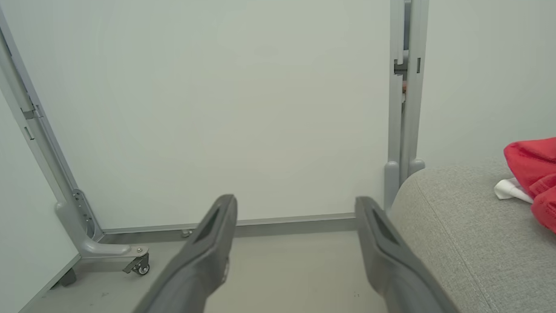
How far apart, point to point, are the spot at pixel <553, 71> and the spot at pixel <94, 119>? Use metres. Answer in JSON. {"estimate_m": 1.154}
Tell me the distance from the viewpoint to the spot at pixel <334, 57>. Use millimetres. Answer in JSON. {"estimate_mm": 714}
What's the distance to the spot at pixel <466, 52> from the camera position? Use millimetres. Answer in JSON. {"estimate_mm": 675}
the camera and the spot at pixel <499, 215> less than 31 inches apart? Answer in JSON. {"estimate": true}
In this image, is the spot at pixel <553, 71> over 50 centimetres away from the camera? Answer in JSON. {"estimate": true}
